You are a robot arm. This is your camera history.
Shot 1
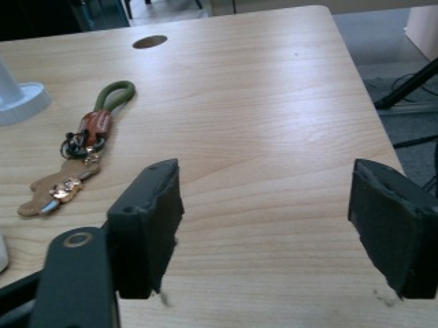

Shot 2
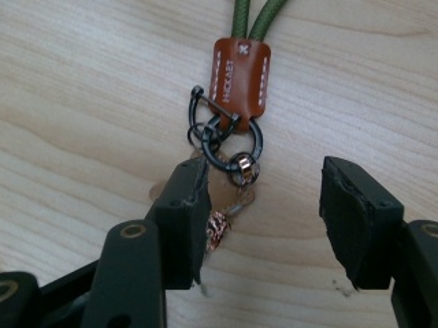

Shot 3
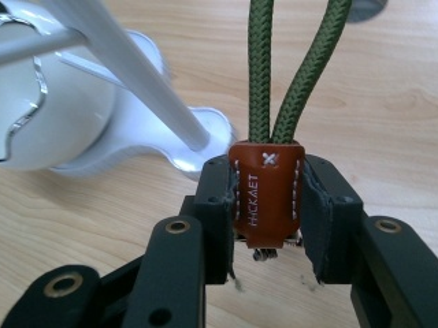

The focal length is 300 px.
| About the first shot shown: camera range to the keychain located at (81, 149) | 0.230 m |
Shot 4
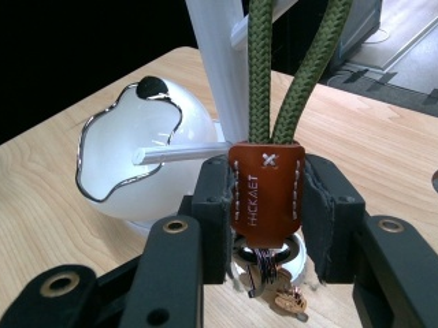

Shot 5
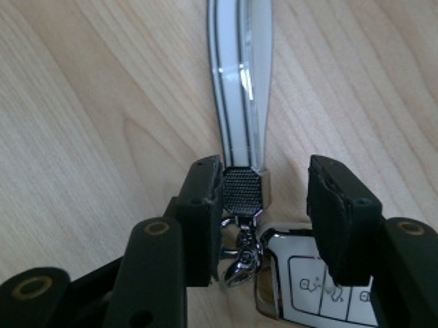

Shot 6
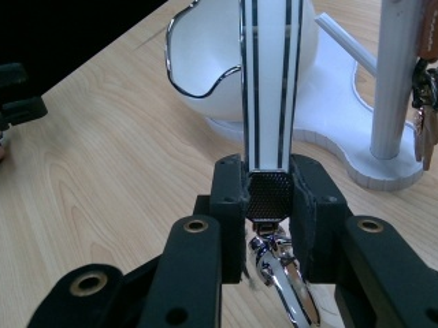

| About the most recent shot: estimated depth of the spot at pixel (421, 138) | 0.172 m |
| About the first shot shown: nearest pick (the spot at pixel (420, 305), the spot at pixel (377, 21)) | the spot at pixel (420, 305) |
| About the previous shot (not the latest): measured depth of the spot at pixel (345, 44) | 0.117 m |
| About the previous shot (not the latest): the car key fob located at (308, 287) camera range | 0.104 m |
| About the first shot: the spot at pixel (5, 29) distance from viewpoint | 1.373 m |
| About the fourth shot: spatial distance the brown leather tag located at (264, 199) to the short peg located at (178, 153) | 0.050 m |
